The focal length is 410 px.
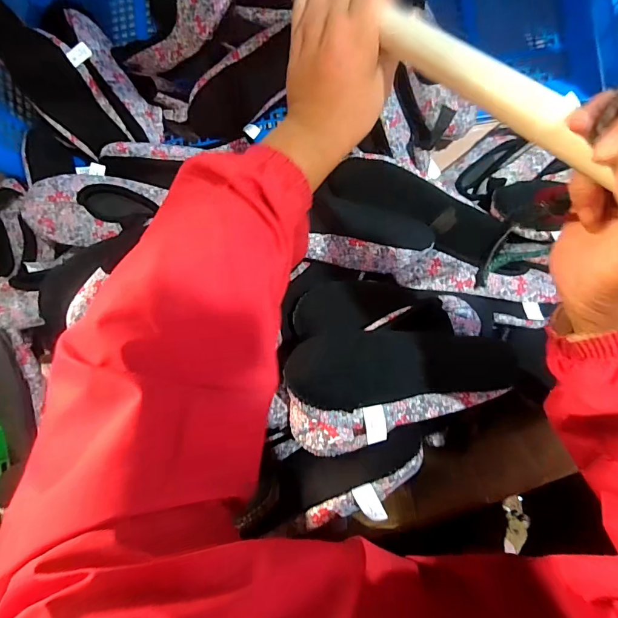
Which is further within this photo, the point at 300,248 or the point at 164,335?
the point at 300,248

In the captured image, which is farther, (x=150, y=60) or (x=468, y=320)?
(x=150, y=60)

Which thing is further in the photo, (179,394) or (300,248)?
(300,248)

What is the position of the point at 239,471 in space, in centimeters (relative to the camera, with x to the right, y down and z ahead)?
(-4.4, 10.3, 25.9)

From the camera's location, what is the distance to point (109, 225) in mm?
586

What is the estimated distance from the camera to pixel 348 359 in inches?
16.14

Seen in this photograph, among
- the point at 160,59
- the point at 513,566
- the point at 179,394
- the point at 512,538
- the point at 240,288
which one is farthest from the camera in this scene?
the point at 160,59

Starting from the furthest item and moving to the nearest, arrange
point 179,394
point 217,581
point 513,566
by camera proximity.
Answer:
point 513,566, point 179,394, point 217,581

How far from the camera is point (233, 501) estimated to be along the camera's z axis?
253 mm

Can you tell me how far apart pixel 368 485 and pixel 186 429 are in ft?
0.824

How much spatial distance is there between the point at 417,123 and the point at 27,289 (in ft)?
1.947

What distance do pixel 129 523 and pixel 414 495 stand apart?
383mm

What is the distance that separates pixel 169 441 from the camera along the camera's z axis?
0.215m

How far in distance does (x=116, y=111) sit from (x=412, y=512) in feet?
2.479

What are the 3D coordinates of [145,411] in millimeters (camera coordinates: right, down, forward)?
(-86, 54, 216)

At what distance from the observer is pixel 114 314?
0.246m

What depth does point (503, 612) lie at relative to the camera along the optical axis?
0.330 metres

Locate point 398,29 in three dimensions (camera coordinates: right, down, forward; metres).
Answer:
(0.060, -0.187, 0.274)

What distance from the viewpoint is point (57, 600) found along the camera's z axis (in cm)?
16.1

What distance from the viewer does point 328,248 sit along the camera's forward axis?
54.9cm

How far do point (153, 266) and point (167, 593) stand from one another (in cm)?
17.7

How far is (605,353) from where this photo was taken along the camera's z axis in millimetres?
244

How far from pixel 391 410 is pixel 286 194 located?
0.236 meters
